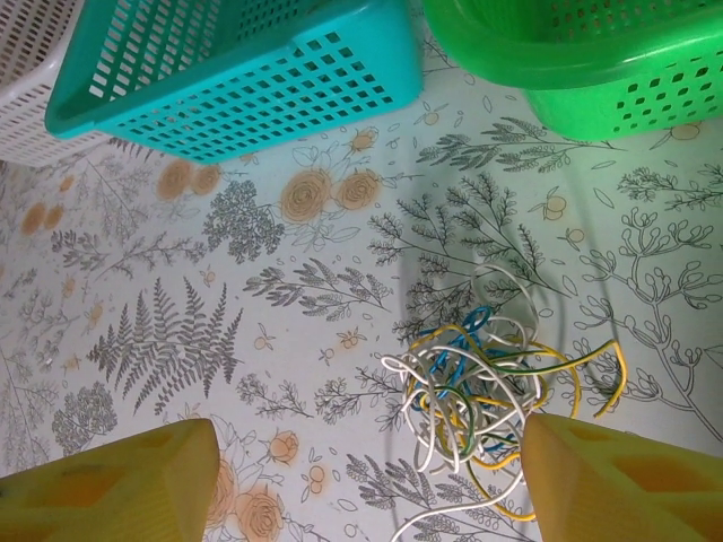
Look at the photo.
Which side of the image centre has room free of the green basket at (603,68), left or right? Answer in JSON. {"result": "left"}
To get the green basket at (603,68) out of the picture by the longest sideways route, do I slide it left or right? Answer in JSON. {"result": "left"}
